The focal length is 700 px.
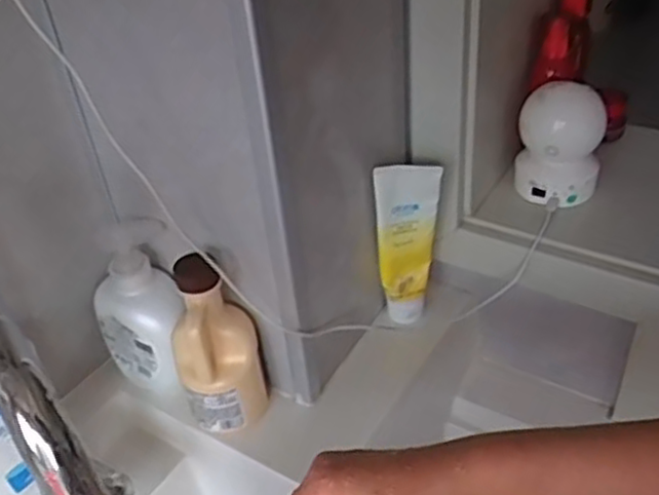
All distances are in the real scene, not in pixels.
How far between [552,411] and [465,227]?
0.251 m

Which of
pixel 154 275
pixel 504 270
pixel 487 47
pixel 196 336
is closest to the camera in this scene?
pixel 196 336

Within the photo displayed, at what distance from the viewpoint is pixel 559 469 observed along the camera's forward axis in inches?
15.39

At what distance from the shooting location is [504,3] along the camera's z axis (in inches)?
28.48

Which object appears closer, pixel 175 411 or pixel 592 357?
pixel 175 411

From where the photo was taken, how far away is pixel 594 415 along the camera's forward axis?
0.754 meters

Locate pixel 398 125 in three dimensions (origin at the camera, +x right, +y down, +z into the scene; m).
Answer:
(0.066, -0.115, 0.661)

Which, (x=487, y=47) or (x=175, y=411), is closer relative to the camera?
(x=175, y=411)

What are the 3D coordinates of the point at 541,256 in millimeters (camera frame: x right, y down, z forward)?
(201, 8, 661)

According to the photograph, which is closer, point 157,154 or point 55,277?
point 157,154

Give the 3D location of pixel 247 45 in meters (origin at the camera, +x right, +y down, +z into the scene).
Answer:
(-0.051, -0.126, 0.438)

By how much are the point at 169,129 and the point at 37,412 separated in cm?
27.7

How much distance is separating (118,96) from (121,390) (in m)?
0.287

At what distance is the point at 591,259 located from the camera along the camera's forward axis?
63.7 cm

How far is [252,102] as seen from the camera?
46.5cm

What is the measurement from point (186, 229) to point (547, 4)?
43.1 centimetres

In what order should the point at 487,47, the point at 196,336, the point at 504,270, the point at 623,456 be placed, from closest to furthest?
1. the point at 623,456
2. the point at 196,336
3. the point at 504,270
4. the point at 487,47

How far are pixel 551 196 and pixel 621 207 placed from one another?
36.9 cm

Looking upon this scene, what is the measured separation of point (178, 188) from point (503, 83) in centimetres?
43.3

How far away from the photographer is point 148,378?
2.119 feet

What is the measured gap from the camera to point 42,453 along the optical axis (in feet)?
0.985

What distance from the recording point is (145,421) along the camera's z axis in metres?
0.658

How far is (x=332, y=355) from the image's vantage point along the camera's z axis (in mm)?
635
